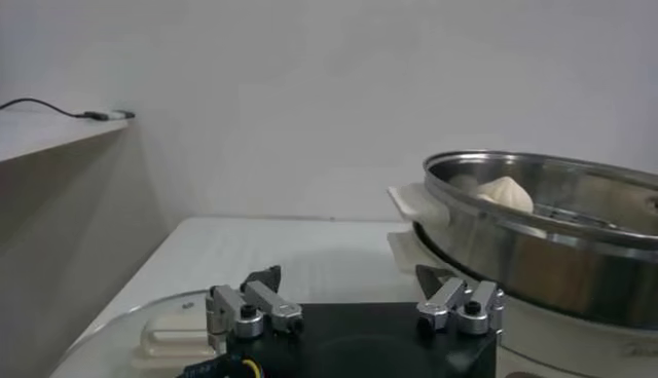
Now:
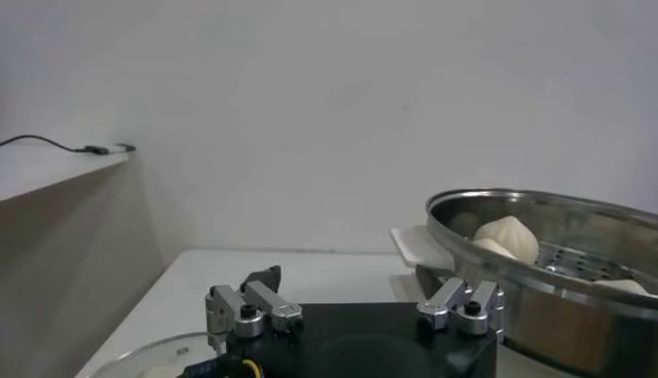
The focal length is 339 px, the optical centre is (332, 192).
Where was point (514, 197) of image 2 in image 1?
[510, 160]
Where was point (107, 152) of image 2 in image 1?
[107, 118]
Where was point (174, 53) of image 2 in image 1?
[170, 16]
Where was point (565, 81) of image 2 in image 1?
[567, 47]
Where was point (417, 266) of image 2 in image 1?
[415, 223]
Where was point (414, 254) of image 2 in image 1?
[411, 207]
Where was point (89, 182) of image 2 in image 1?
[89, 149]
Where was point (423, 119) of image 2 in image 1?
[422, 86]
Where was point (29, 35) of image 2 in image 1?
out of view
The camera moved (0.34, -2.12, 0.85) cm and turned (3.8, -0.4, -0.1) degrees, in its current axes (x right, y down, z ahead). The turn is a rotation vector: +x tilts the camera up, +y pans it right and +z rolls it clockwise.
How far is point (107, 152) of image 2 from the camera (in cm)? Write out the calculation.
Same point in image 1: (107, 118)
Lens distortion: small
With the camera's turn undone = (107, 118) rotated by (-3.8, 0.4, 0.1) degrees = (113, 141)
Disparity in y = 141 - 152 = -11 px
Pixels from centre = 141 - 192 = -51 px
Depth = (focal length * move down - pixels from centre * move ahead) / disparity = (339 * (-2.12) - (-51) * 0.85) / (-11) = (-718.68 - (-43.35)) / (-11) = -675.33 / (-11) = 61.4 cm
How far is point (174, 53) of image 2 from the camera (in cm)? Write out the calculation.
Same point in image 1: (170, 16)
Lens distortion: small
With the camera's turn undone = (170, 16) rotated by (-3.8, 0.4, 0.1) degrees = (178, 44)
Disparity in y = 44 - 53 = -9 px, too small to triangulate
Depth: about 62.6 cm
